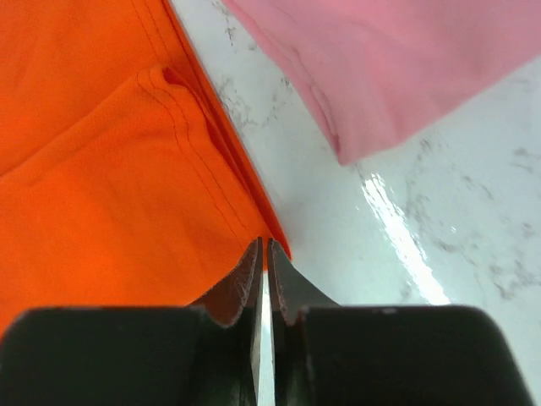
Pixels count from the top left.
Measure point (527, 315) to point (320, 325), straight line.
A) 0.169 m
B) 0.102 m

A

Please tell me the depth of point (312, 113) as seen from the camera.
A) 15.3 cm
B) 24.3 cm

A

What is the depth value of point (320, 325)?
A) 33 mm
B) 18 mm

A

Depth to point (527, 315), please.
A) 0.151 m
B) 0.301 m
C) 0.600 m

A

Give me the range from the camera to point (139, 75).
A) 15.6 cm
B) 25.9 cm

A

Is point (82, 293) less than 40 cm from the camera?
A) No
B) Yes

B

